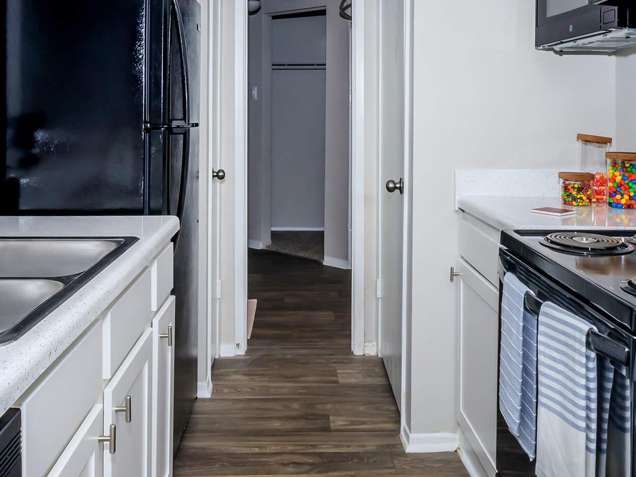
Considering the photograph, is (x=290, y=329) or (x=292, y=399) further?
(x=290, y=329)

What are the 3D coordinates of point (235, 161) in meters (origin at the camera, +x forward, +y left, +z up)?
(3.79, 0.41, 0.39)

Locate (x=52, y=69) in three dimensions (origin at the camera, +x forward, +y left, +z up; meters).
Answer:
(2.46, 0.85, 0.55)

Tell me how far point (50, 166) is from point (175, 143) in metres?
0.43

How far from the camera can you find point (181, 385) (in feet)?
9.26

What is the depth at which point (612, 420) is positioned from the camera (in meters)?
1.26

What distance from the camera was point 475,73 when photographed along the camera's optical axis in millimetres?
2649

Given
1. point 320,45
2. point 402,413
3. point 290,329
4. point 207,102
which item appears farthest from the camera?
point 320,45

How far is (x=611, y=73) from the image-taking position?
2.65 meters

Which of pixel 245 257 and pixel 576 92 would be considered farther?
pixel 245 257

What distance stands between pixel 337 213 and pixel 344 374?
8.95 ft

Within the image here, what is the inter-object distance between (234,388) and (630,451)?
2.44 meters

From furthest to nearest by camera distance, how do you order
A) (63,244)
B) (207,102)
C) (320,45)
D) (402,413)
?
(320,45) > (207,102) > (402,413) > (63,244)

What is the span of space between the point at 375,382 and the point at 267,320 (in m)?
1.23

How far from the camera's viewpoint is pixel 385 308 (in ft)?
11.8

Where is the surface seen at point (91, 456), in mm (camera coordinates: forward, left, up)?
(1443, 406, -393)

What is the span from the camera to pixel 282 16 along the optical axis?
284 inches

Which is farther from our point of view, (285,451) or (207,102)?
(207,102)

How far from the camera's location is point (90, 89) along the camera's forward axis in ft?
8.08

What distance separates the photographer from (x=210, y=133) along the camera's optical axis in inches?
140

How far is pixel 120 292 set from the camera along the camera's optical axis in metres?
1.57

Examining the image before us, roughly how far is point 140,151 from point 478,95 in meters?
1.21

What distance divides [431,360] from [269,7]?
5.09 metres
